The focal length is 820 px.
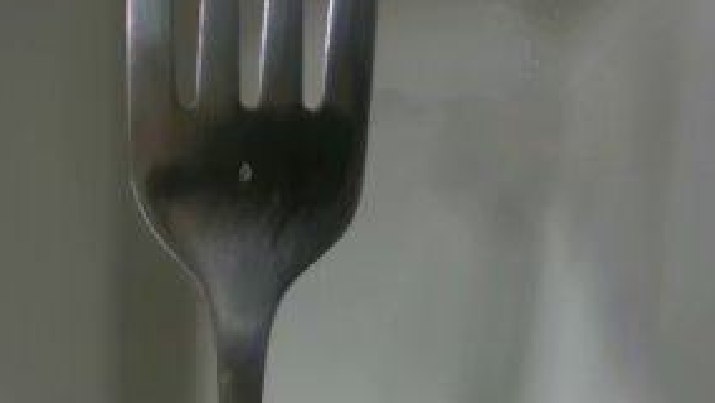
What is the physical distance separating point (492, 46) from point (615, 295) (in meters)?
0.047

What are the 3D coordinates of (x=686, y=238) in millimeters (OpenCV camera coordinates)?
(53, 6, 143)

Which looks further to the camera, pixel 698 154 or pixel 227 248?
pixel 698 154

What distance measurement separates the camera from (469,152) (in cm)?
14.2

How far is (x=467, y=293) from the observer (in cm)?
14.7

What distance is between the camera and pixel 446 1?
136mm

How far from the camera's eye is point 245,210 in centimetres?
8.6

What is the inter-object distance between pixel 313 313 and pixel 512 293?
35 millimetres

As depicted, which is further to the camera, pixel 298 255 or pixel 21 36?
pixel 21 36

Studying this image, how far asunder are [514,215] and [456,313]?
20 mm

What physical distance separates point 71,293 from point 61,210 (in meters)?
0.015

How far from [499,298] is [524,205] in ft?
0.055

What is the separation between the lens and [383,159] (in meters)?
0.141

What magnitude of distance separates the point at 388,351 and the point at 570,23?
0.062m

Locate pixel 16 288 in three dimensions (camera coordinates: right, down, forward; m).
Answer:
(-0.061, 0.015, 0.138)

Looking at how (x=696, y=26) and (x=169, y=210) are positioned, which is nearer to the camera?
(x=169, y=210)

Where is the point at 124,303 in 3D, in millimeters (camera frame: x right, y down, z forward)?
(-41, 18, 140)

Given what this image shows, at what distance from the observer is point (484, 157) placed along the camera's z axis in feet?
0.469

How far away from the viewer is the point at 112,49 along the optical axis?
5.14 inches

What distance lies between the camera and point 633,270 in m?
0.144

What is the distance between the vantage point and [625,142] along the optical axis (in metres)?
0.141
